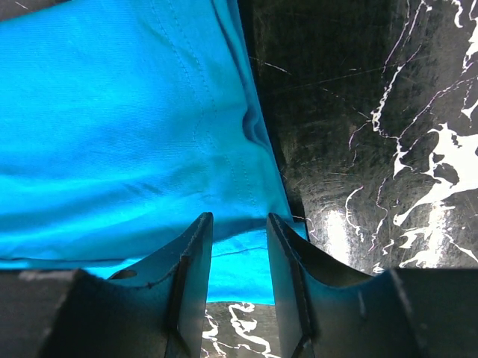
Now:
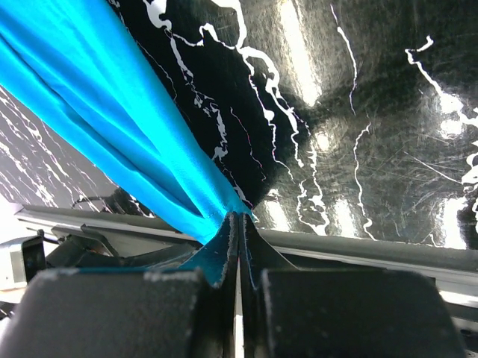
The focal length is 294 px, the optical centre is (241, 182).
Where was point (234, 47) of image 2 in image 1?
[260, 352]
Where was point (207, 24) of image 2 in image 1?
[244, 344]
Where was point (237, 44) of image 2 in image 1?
[263, 352]
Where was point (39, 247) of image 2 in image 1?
out of view
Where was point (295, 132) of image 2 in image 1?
out of view
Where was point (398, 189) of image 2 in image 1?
out of view
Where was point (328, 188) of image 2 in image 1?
out of view
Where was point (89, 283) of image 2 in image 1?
on the gripper
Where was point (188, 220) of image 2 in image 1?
out of view
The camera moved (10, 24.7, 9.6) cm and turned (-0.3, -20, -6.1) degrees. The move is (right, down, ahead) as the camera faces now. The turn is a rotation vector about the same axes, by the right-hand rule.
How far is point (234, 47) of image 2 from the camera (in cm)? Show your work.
Match in image 1: (260, 352)
Lens distortion: small
With the camera's turn undone = (260, 352) rotated by (0.3, 20, 6.1) degrees = (349, 370)
Parallax in y = 370 - 47 = 323 px
Pixels from centre = 370 - 182 = 188 px
Depth = (focal length * move down - pixels from centre * move ahead) / parallax = (294 * 24.7 - 188 * 9.6) / 323 = (7261.8 - 1804.8) / 323 = 5457 / 323 = 16.9 cm
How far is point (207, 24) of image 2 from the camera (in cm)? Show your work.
Match in image 1: (244, 344)
Lens distortion: small
With the camera's turn undone = (244, 344) rotated by (0.3, 20, 6.1) degrees = (332, 356)
Parallax in y = 356 - 24 = 332 px
Pixels from centre = 356 - 182 = 174 px
Depth = (focal length * move down - pixels from centre * move ahead) / parallax = (294 * 24.7 - 174 * 9.6) / 332 = (7261.8 - 1670.4) / 332 = 5591.4 / 332 = 16.8 cm
